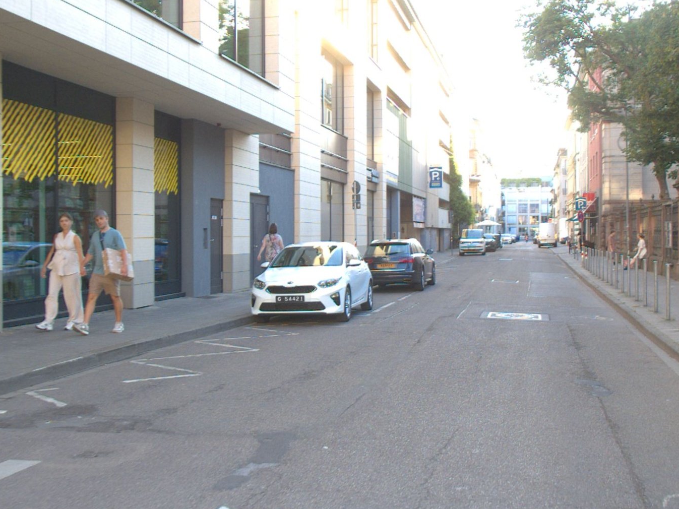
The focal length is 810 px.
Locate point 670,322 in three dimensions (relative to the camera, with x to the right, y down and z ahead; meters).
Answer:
(5.47, 1.08, 13.55)

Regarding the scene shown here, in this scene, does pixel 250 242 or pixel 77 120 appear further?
pixel 250 242

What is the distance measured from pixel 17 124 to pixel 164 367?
508 cm

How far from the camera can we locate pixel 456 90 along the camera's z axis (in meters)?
77.7

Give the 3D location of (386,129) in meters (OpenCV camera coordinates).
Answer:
(2.38, -6.05, 41.30)

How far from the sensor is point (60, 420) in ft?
22.7

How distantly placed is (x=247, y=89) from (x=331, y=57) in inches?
621

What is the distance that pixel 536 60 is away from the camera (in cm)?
3489

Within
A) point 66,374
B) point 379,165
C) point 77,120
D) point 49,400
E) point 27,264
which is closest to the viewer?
point 49,400

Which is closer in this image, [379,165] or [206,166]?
[206,166]

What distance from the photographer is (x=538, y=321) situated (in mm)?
14543

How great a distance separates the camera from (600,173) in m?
52.3

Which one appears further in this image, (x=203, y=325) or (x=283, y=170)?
(x=283, y=170)

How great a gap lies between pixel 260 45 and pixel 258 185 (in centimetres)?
376

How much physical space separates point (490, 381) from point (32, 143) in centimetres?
817

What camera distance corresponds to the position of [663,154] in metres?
32.1

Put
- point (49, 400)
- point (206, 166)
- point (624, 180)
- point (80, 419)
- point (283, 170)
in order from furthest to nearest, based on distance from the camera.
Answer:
point (624, 180)
point (283, 170)
point (206, 166)
point (49, 400)
point (80, 419)

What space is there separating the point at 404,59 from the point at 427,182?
483 inches

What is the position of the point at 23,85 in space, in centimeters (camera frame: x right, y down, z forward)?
(-493, -252, 1261)

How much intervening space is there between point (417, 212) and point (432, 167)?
5629mm

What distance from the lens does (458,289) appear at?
22.9 metres

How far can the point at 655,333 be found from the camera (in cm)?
1303

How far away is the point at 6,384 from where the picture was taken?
26.7 ft
